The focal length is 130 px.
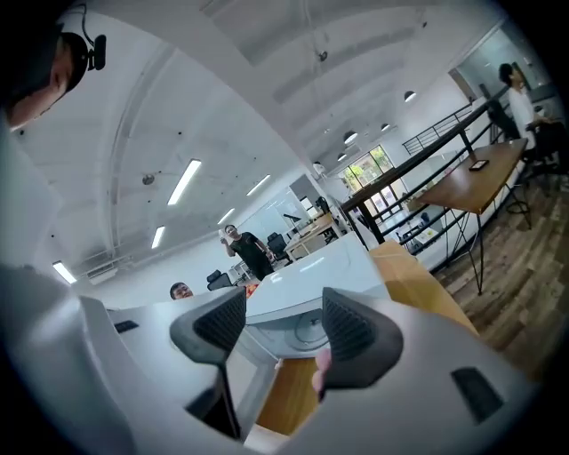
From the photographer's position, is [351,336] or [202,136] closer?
[351,336]

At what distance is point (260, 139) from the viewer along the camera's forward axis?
323.0 centimetres

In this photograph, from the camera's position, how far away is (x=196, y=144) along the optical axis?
222.8cm

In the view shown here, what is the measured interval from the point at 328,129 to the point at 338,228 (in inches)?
152.14

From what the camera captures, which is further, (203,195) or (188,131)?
(203,195)

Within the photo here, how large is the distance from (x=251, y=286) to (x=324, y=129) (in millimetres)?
4933

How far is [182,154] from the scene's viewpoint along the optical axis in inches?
87.06

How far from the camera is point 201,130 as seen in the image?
79.75 inches

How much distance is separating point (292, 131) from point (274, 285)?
1.90m

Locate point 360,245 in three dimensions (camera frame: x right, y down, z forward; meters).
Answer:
(0.200, 0.054, 0.331)

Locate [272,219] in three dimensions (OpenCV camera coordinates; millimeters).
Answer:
(-536, -266, 5507)

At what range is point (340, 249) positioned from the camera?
0.39 meters

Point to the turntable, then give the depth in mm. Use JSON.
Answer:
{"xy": [307, 331], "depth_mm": 410}

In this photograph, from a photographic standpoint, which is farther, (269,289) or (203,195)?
(203,195)

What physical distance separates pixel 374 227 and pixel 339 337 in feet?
3.84

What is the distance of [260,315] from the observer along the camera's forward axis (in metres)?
0.33

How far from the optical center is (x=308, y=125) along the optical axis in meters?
3.45

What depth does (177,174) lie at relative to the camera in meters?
2.55
